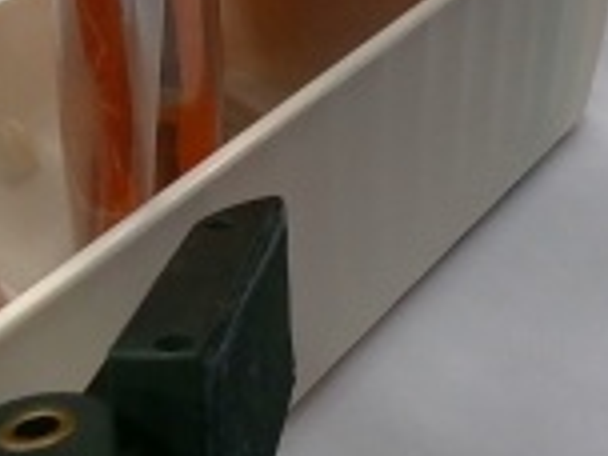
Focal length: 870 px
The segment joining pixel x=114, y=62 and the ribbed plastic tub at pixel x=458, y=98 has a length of 8.3 centimeters.
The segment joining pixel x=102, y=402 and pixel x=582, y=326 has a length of 16.9 centimeters.
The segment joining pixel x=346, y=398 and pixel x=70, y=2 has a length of 11.7 centimeters.
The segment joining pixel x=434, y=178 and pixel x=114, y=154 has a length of 8.1 centimeters.
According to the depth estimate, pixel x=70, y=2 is 13.0 centimeters from the camera.
